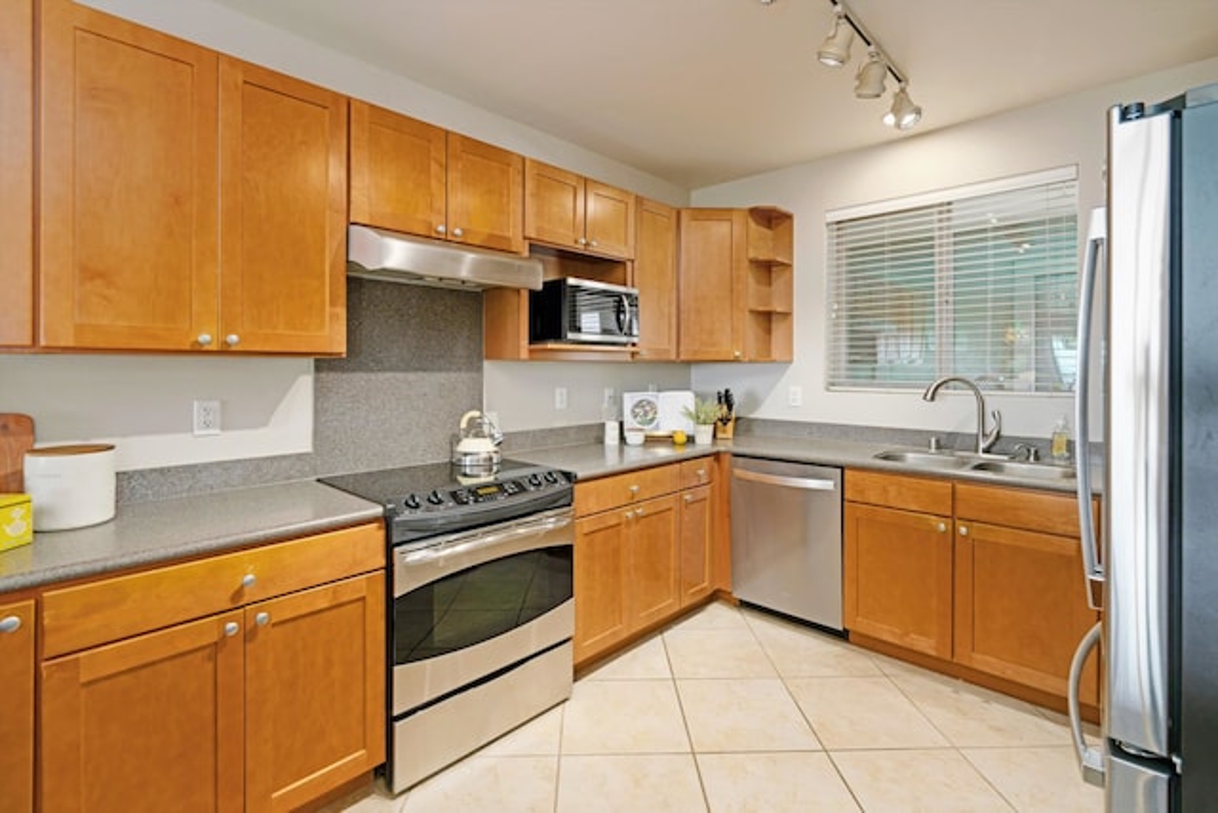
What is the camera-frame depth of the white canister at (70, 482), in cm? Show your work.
Opposite edges: (23, 487), (116, 487)
Physical span across the line of sight ~ 24.2 cm
Span in pixels = 116 - 23 = 93 px
Focal length ~ 610 px
Depth = focal length * physical span / span in pixels = 610 * 24.2 / 93 = 158.7 cm
